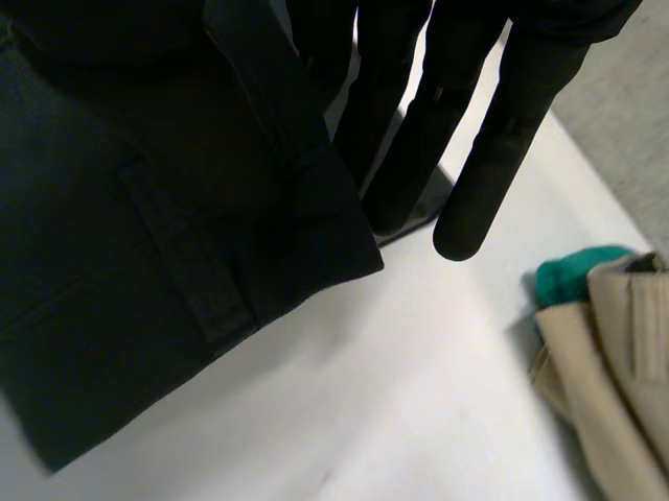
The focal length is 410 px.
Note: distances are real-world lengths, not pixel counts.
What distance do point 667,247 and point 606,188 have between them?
0.113 metres

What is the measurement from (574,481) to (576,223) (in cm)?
28.8

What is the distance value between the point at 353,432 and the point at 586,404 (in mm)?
145

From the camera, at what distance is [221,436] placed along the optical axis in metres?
0.164

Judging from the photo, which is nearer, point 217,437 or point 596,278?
point 217,437

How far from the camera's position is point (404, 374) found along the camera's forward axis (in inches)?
9.03

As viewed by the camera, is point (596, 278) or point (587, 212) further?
point (587, 212)

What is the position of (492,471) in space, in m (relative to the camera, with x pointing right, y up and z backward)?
(0.092, -0.128, -0.232)

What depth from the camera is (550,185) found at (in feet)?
1.532

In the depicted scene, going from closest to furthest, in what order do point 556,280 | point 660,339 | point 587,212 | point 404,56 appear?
point 404,56
point 660,339
point 556,280
point 587,212

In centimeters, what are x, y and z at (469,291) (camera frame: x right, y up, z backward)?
(9.9, -3.2, -29.4)

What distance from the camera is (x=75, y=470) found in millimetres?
136

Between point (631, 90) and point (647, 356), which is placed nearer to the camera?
point (647, 356)

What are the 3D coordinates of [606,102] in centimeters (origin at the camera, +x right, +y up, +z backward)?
(37.6, 19.7, -55.5)

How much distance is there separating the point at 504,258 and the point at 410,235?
0.103m

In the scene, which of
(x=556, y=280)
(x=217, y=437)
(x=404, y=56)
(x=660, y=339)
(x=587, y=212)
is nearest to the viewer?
(x=404, y=56)

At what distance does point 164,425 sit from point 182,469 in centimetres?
1.7

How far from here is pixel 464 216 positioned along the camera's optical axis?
0.420 feet

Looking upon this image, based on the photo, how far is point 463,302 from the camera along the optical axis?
284mm

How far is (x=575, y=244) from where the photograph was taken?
42.8cm

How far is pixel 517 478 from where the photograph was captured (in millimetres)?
240

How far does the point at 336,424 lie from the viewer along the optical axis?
19.4cm

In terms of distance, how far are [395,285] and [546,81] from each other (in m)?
0.164
